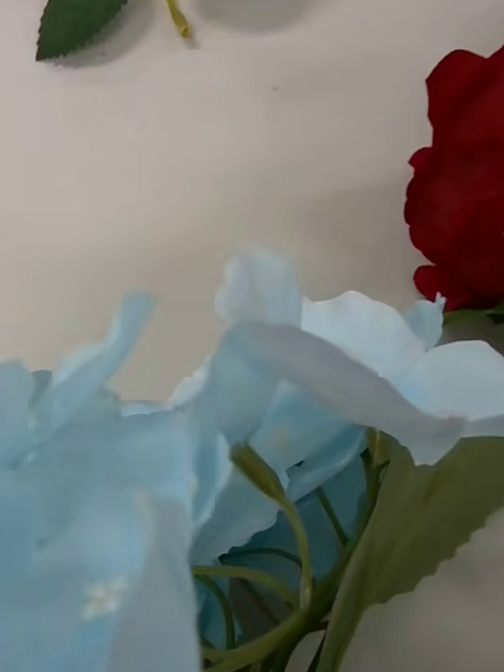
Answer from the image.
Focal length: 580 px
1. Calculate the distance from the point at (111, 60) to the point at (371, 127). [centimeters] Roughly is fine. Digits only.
10
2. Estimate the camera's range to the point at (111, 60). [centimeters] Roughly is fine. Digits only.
21
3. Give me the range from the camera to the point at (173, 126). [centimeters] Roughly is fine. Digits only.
21
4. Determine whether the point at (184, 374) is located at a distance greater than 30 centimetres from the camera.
no
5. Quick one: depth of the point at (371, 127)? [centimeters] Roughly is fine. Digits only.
20
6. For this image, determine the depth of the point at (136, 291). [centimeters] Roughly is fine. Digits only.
19
